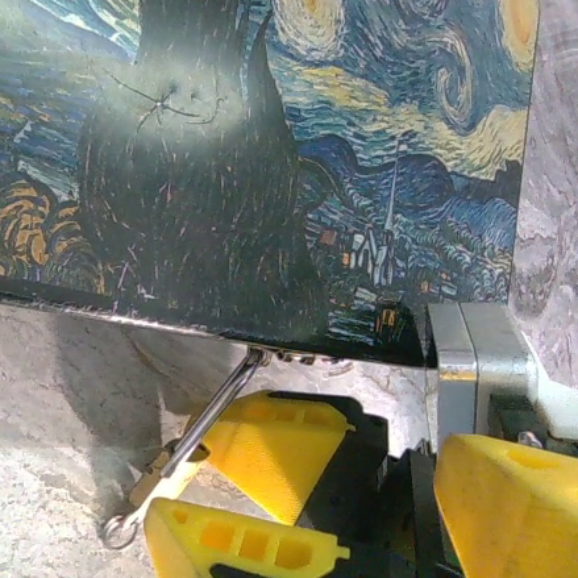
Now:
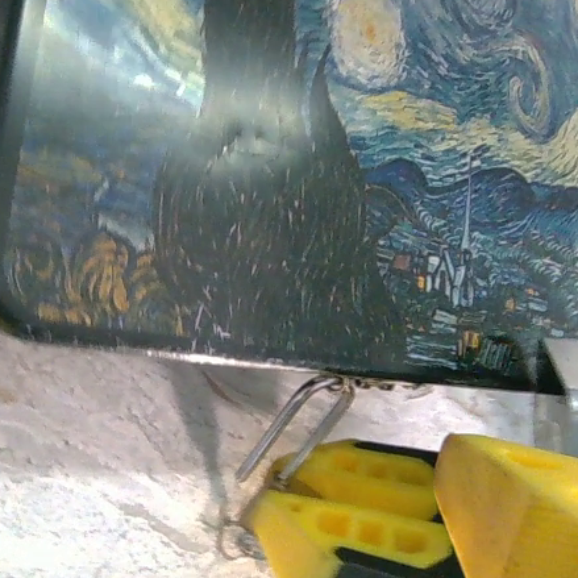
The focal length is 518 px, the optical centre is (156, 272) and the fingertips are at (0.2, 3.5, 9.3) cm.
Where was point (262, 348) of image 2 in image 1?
[187, 313]
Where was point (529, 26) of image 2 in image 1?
[459, 21]
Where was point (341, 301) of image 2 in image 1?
[268, 271]
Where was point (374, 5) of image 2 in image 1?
out of view
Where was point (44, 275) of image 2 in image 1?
out of view
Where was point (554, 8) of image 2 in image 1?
[482, 7]
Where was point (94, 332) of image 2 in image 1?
[8, 284]
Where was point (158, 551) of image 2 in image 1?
[79, 521]
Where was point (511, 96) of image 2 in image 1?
[438, 86]
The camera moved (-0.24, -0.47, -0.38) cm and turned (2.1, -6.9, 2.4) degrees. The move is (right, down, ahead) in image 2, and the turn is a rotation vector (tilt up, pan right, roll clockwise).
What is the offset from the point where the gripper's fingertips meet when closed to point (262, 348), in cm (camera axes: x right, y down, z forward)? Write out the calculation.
Match in image 1: (187, 313)
Lens distortion: small
Without the rotation = (187, 313) rotated by (-2.1, 6.9, -2.4) degrees = (253, 330)
Parallax in y = 330 - 348 = -18 px
Pixels from centre = 330 - 272 = 58 px
Depth = (focal length * move down - pixels from centre * move ahead) / parallax = (518 * (-0.47) - 58 * (-0.38)) / (-18) = (-243.46 - (-22.04)) / (-18) = -221.42 / (-18) = 12.3 cm
Right of the camera = (x - centre x) * depth / focal length = (262 - 156) * 12.3 / 518 = 2.5 cm
Down from the camera = (y - centre y) * depth / focal length = (348 - 272) * 12.3 / 518 = 1.8 cm
Offset = (right, down, depth) - fingertips = (2.5, 1.8, 12.3) - (0.2, 3.5, 9.3) = (2.3, -1.7, 3.0) cm
Between the fingers? no
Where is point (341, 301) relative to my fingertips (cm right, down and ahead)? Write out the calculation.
Match in image 1: (268, 271)
Lens distortion: small
Without the rotation = (268, 271) rotated by (-2.1, 6.9, -2.4) degrees = (336, 284)
Parallax in y = 284 - 301 = -17 px
Pixels from centre = 284 - 272 = 12 px
Depth = (focal length * move down - pixels from centre * move ahead) / parallax = (518 * (-0.47) - 12 * (-0.38)) / (-17) = (-243.46 - (-4.56)) / (-17) = -238.9 / (-17) = 14.1 cm
Right of the camera = (x - centre x) * depth / focal length = (341 - 156) * 14.1 / 518 = 5.0 cm
Down from the camera = (y - centre y) * depth / focal length = (301 - 272) * 14.1 / 518 = 0.8 cm
Offset = (right, down, depth) - fingertips = (5.0, 0.8, 14.1) - (0.2, 3.5, 9.3) = (4.8, -2.7, 4.8) cm
Between the fingers? no
